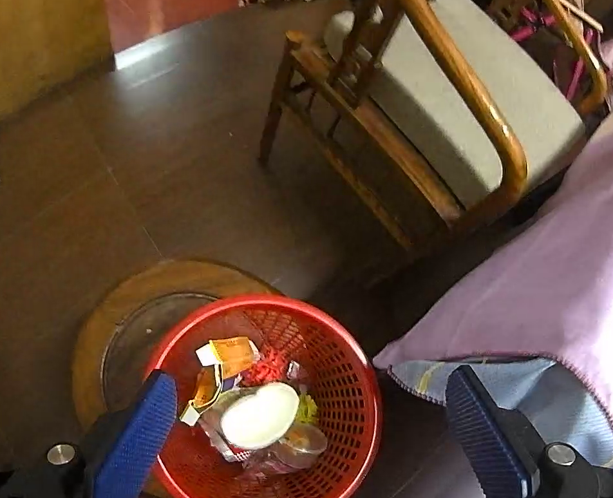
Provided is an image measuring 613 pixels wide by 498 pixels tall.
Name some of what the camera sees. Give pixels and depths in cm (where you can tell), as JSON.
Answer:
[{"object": "red mesh basket", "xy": [344, 371]}, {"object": "orange medicine box", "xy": [229, 355], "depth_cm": 40.0}, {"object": "round wooden stand", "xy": [105, 326], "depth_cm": 47.1}, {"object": "grey cushion", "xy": [453, 100]}]

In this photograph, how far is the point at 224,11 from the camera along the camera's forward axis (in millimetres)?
1505

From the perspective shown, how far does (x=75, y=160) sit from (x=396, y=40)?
2.876 feet

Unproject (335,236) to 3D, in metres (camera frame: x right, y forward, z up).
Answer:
(0.075, 1.022, 0.032)

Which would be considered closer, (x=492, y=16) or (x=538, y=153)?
(x=538, y=153)

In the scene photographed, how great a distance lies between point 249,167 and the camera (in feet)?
3.454

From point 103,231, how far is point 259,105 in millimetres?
590

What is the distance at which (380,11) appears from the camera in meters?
0.510

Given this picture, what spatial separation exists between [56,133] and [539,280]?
48.43 inches

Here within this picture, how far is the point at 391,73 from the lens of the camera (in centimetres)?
60.8

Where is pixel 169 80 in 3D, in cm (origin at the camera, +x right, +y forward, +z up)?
(-44.0, 114.8, 54.8)

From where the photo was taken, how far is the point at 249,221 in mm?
991

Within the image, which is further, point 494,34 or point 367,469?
point 494,34

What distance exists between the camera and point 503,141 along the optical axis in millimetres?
454

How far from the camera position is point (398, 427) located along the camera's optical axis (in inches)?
34.51

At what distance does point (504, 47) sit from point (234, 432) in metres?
0.908

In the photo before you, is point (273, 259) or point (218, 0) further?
point (218, 0)

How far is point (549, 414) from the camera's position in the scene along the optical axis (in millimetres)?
185
